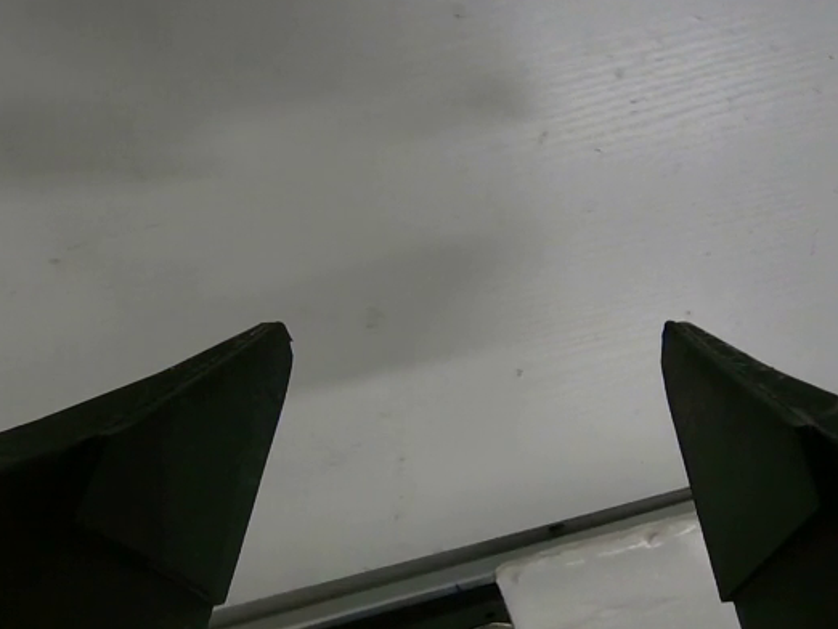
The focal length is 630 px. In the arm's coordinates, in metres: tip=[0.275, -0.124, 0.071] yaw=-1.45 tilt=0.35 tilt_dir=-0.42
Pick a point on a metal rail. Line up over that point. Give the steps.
Metal rail: at (461, 562)
Where the gripper would land: (442, 215)
Gap right in the image ≈ -0.001 m
Gap up in the image ≈ -0.213 m
Image right, in the arm's axes = (cos(yaw), sin(yaw)) = (cos(-1.45), sin(-1.45)) = (0.121, -0.993)
Image up, in the arm's axes = (-sin(yaw), cos(yaw)) = (0.993, 0.121)
Move = gap right × image right + gap up × image up = -0.001 × (0.121, -0.993) + (-0.213) × (0.993, 0.121) = (-0.212, -0.025) m
New position = tip + move = (0.275, -0.124) + (-0.212, -0.025) = (0.063, -0.149) m
Length of the move = √((-0.212)² + (-0.025)²) = 0.213 m
Lined up already (within 0.02 m)? 0.213 ≥ 0.02, so no
